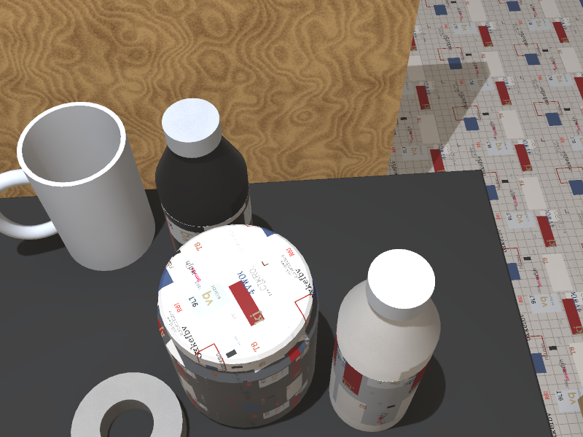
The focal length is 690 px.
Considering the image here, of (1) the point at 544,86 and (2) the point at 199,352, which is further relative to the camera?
(1) the point at 544,86

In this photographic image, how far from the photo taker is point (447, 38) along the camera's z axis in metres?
1.575

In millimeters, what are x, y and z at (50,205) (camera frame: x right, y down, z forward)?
(-148, -8, 424)

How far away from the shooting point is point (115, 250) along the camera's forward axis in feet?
1.542

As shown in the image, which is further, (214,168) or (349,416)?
(349,416)

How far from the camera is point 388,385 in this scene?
1.160ft

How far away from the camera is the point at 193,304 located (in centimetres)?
35.6

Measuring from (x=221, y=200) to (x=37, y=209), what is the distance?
7.89 inches

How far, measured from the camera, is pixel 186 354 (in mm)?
351

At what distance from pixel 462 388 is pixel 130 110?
577 millimetres

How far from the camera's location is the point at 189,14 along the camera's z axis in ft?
2.431

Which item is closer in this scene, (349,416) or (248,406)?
(248,406)

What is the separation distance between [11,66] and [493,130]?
3.214ft

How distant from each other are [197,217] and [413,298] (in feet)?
0.467

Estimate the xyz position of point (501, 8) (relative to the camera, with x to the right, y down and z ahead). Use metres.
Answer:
(0.496, -0.496, 1.628)

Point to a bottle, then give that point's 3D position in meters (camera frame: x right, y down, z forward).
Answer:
(384, 341), at (0.044, 0.058, 0.325)

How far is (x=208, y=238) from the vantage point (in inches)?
14.85

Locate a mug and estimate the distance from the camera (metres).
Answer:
(91, 206), 0.422 metres

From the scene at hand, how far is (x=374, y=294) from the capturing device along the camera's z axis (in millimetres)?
304
